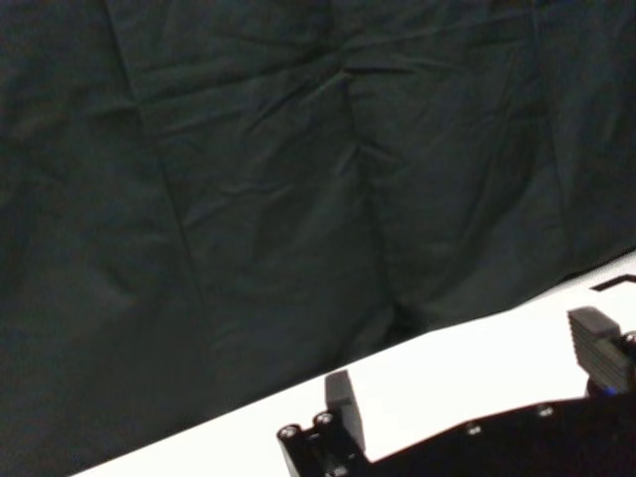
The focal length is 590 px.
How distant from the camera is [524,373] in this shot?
1.465ft

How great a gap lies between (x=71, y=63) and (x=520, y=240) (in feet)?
1.330

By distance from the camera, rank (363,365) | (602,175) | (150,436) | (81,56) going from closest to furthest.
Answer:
(81,56)
(150,436)
(363,365)
(602,175)

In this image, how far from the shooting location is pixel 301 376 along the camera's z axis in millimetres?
536

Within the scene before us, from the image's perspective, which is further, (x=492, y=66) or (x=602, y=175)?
(x=602, y=175)

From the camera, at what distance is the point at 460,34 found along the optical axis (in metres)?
0.502

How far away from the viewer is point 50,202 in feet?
1.396

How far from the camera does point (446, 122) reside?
51.8 cm

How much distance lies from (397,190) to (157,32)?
23.4 cm

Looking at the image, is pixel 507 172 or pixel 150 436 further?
pixel 507 172

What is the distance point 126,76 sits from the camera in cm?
42.0

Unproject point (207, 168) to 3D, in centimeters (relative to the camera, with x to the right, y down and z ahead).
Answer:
(-9.0, -6.2, 45.5)

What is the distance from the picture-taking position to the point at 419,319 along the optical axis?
0.571 metres

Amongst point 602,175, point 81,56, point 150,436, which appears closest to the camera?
point 81,56

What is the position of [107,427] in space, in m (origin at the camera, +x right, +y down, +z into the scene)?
(-0.173, 0.142, 0.479)

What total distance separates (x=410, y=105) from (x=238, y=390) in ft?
0.932

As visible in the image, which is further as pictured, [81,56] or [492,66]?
[492,66]

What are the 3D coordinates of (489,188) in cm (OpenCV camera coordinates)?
(14.9, -5.5, 54.2)

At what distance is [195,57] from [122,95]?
5.9 centimetres

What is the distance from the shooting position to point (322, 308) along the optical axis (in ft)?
1.739

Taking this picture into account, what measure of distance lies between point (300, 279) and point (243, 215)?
79 mm

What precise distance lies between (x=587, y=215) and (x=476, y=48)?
20.1 cm

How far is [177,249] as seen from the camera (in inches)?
18.22
